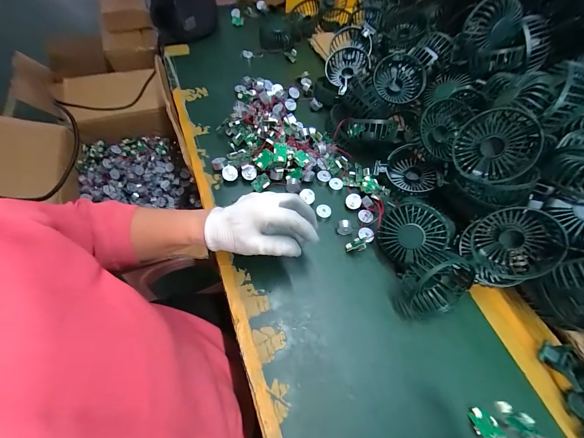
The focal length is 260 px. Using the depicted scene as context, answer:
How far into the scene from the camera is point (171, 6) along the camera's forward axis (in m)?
0.60

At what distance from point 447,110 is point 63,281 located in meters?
0.53

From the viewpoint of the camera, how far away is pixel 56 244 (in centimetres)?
22.0

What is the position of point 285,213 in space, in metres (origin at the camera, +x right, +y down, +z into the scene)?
(-0.007, -0.006, 0.293)

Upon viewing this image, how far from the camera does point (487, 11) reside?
414 mm

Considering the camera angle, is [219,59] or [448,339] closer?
[448,339]

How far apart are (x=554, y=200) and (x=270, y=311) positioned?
14.84 inches

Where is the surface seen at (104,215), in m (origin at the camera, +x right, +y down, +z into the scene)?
(-0.228, -0.005, 0.319)

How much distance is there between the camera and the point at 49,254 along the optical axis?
21.2 centimetres

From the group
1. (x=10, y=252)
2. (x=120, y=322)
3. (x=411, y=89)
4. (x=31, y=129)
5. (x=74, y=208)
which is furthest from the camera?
(x=31, y=129)

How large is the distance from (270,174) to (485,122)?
307 millimetres

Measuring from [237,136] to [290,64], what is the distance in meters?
0.31

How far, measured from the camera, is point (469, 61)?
447 mm

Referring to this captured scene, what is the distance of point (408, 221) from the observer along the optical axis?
344 mm

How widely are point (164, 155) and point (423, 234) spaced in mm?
630

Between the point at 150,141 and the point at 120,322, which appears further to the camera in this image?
the point at 150,141

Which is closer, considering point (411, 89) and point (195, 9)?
point (411, 89)

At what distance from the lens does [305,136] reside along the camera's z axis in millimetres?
471

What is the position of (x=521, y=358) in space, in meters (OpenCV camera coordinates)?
(0.290, 0.177, 0.333)

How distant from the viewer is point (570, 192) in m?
0.31

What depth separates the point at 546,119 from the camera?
324mm

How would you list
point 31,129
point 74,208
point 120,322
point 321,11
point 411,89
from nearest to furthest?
point 120,322 → point 74,208 → point 411,89 → point 31,129 → point 321,11

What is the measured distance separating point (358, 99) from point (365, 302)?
1.082 ft
